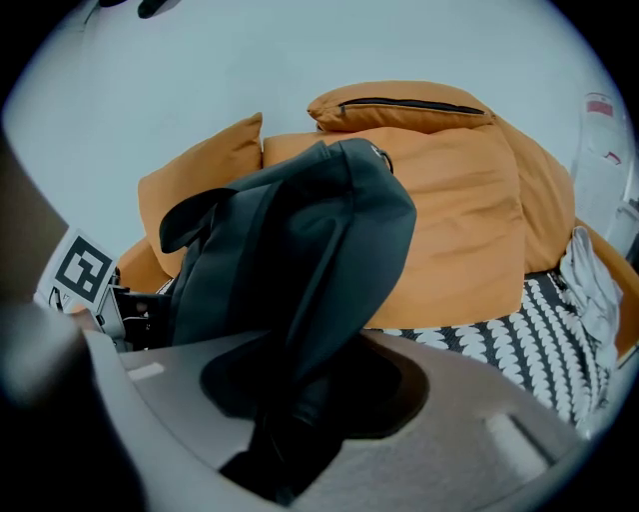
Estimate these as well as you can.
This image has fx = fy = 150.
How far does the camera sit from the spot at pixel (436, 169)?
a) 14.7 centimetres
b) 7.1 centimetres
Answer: a
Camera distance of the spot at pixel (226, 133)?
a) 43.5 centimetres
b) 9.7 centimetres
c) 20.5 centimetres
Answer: c
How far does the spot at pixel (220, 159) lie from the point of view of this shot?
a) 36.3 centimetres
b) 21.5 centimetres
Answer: b
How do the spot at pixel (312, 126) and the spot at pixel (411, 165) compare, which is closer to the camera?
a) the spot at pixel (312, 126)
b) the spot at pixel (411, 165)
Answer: b
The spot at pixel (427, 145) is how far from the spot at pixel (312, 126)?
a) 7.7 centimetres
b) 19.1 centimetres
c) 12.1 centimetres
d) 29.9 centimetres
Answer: d
